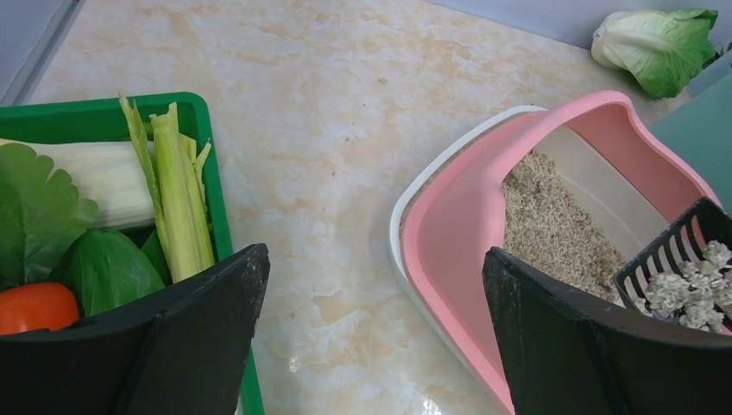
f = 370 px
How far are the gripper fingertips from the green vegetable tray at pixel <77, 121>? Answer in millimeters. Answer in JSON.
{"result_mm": 312}
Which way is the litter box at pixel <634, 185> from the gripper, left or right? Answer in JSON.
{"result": "right"}
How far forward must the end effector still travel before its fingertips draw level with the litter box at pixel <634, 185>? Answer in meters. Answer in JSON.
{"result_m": 0.195}
